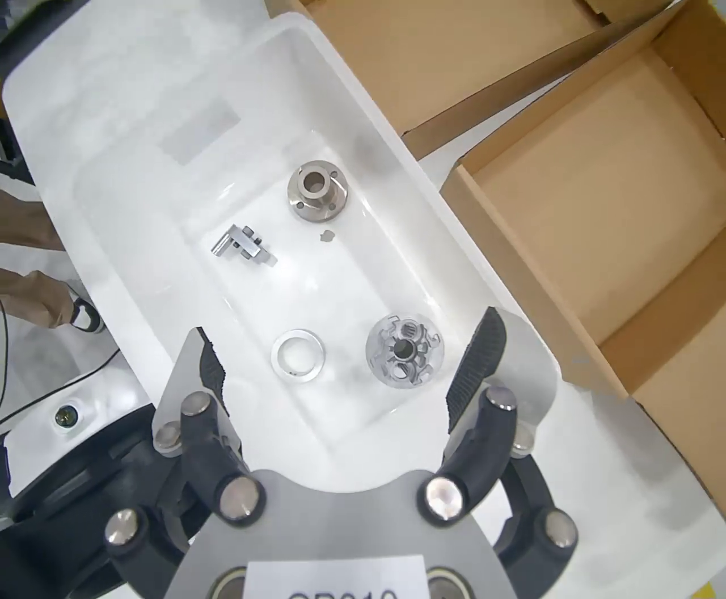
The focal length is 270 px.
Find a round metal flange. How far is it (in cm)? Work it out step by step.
Pixel: (319, 186)
Opposite edges: (317, 160), (317, 222)
Size in the image = 222 - 160 = 62 px
True size: about 5.6 cm
Depth = focal length * true size / size in the image = 270 * 5.6 / 62 = 24.4 cm
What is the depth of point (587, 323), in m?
0.248
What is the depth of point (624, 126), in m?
0.247
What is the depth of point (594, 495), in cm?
24.6
